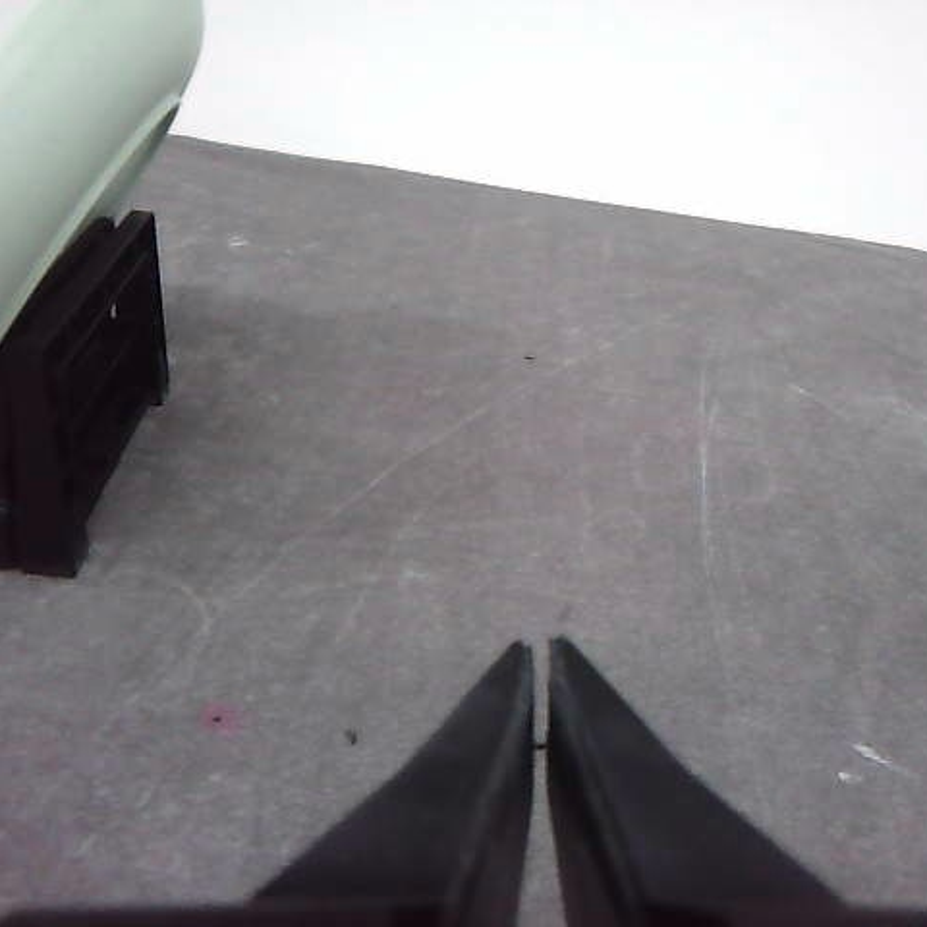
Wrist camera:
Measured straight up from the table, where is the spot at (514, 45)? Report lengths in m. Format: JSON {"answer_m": 0.102}
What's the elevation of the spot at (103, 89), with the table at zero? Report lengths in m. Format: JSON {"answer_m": 0.146}
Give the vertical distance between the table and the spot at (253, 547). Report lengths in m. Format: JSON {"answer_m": 0.000}
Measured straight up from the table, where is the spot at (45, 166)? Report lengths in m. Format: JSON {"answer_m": 0.132}
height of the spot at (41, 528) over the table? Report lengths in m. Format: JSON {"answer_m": 0.018}
